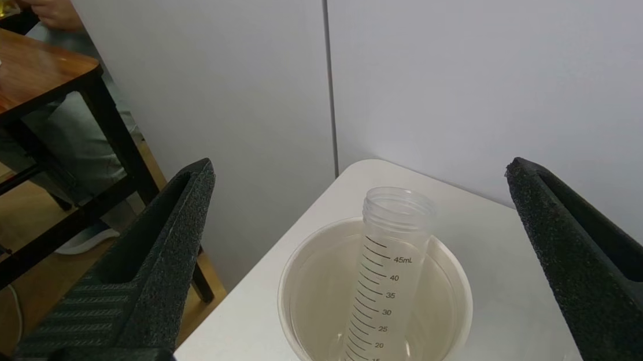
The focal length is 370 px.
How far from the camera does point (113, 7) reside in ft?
1.592

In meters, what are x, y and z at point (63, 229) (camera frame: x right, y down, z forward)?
(-0.460, 0.087, 0.673)

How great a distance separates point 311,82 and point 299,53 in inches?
1.16

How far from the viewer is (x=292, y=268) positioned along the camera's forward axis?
0.180 metres

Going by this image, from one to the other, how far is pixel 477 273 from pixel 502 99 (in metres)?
0.128

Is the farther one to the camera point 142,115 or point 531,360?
point 142,115

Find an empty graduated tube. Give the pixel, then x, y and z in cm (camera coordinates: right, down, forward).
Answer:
(390, 275), at (3.1, 4.3, 16.7)

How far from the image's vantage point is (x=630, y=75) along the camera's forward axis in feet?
0.668

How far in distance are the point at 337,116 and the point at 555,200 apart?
0.931 ft

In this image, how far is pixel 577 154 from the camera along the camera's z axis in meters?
0.248

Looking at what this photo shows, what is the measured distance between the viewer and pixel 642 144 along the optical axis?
0.221m

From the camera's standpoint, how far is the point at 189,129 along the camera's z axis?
599mm

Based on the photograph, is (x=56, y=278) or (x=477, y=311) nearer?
(x=477, y=311)

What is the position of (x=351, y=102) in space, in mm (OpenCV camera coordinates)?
(28, -72, 346)

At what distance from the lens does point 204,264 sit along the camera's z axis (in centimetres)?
129.2

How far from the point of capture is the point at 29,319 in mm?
1207

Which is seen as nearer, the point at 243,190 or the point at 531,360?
the point at 531,360

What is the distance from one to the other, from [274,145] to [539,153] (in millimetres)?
309
